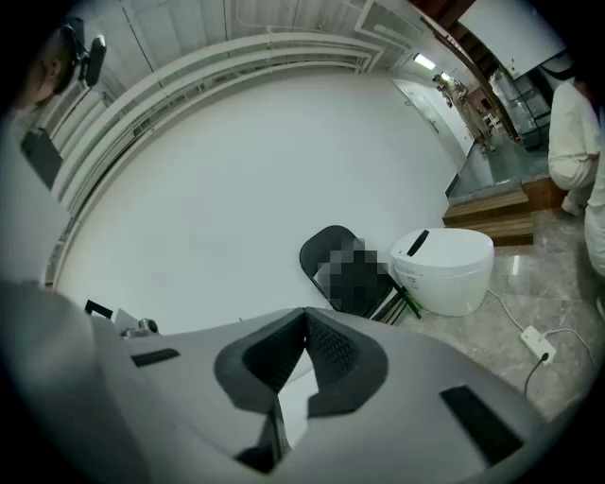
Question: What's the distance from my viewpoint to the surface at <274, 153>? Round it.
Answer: Approximately 38 in.

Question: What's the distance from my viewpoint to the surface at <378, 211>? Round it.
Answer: Approximately 44 in.

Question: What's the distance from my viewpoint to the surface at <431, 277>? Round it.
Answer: Approximately 25 in.

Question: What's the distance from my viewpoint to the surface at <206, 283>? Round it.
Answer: Approximately 30 in.

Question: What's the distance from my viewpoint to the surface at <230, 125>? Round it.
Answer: Approximately 34 in.

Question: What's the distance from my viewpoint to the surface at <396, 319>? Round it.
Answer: Approximately 38 in.

